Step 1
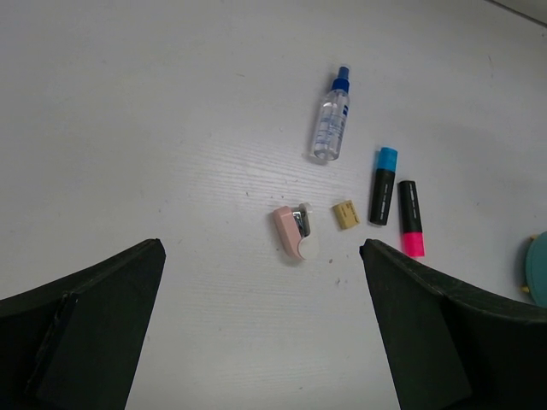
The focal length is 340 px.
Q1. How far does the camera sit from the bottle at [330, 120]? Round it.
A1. 41 centimetres

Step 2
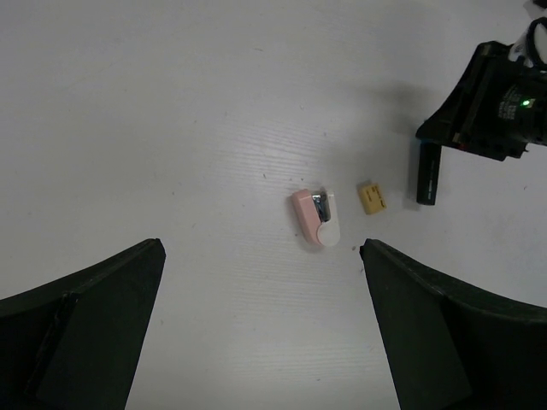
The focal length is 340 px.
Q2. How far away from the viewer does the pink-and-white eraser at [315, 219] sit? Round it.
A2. 35 centimetres

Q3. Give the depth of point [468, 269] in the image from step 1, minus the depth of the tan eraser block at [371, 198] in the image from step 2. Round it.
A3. 10 centimetres

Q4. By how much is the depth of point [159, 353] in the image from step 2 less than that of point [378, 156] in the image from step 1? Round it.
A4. 14 centimetres

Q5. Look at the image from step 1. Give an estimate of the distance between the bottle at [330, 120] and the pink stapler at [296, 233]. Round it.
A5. 15 centimetres

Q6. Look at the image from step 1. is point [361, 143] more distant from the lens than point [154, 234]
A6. Yes

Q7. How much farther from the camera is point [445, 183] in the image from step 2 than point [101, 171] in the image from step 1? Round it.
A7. 9 centimetres

